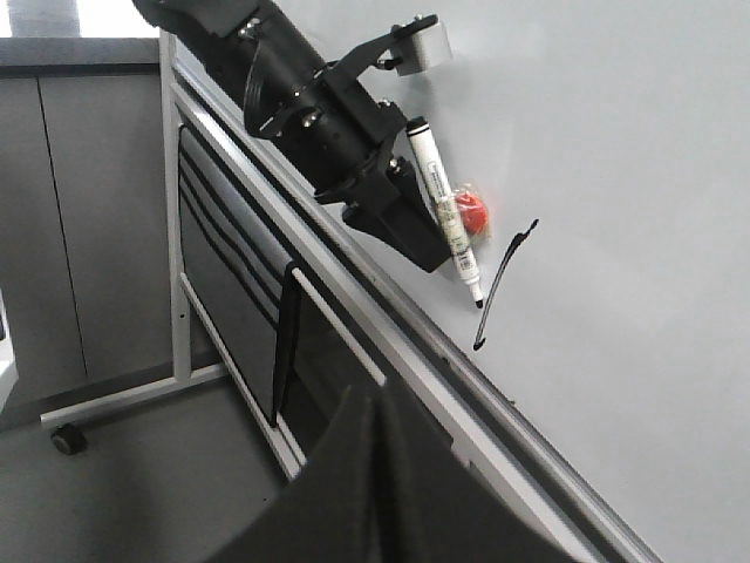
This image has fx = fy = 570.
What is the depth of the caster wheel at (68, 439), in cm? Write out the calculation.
Physical size ≈ 6.2 cm
Edges: (62, 426), (75, 453)
Size in the image = √((75 − 62)² + (453 − 426)²) = 30 px
Depth = focal length × physical size ÷ size in the image = 570 × 6.2 ÷ 30 = 117.8 cm
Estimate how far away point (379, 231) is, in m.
0.344
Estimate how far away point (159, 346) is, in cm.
122.1
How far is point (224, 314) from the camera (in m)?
0.891
